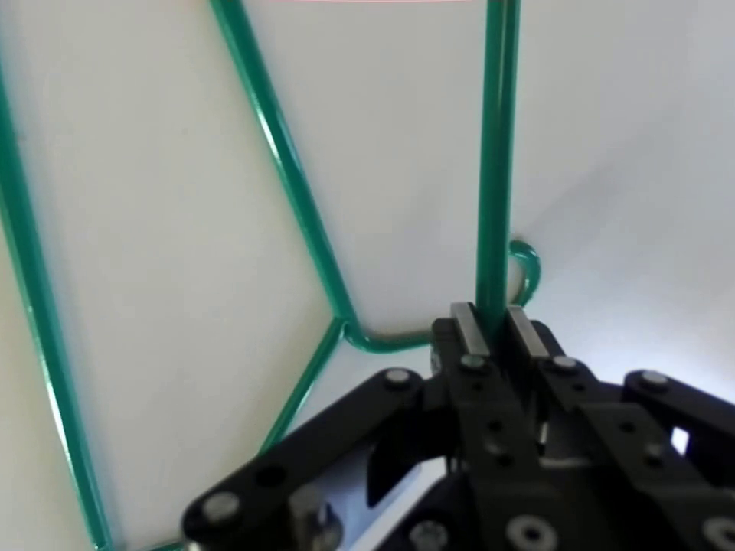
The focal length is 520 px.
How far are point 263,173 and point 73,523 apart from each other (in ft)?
0.66

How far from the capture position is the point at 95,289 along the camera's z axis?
0.20 m

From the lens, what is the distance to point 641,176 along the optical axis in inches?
10.69

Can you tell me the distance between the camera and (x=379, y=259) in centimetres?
23.9

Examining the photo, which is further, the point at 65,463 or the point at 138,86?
the point at 65,463

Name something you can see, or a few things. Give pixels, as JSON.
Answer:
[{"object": "green hanger", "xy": [498, 168]}]

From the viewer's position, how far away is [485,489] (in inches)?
3.08

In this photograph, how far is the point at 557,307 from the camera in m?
0.31

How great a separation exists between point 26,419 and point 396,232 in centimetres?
17.1

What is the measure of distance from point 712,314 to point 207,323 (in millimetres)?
358

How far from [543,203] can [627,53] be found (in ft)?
0.24

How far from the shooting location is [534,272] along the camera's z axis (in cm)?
27.7

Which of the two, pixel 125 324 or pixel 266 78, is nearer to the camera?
pixel 266 78

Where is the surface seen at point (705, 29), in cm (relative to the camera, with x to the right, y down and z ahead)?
(15.4, -11.2, 23.4)

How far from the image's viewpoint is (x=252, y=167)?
19.4cm

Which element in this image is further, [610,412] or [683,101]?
[683,101]

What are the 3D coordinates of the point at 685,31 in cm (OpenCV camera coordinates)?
(14.3, -10.9, 23.0)

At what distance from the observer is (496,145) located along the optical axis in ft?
0.50
